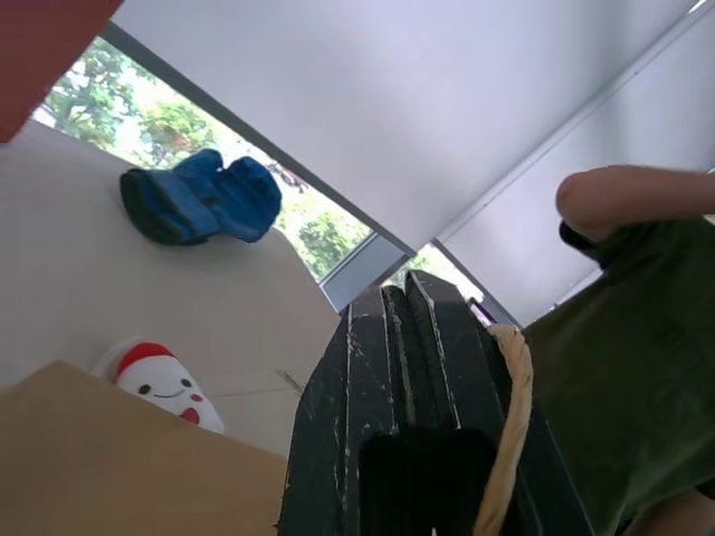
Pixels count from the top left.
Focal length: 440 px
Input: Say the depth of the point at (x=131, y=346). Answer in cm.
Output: ~36.8 centimeters
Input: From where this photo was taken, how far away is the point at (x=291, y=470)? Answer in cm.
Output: ~5.8 centimeters
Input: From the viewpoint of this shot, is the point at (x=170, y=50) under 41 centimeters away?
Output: nope
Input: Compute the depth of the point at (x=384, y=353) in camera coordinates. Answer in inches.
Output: ~2.6 inches
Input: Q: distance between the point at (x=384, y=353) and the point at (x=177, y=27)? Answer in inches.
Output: ~30.6 inches
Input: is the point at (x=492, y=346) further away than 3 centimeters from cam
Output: yep
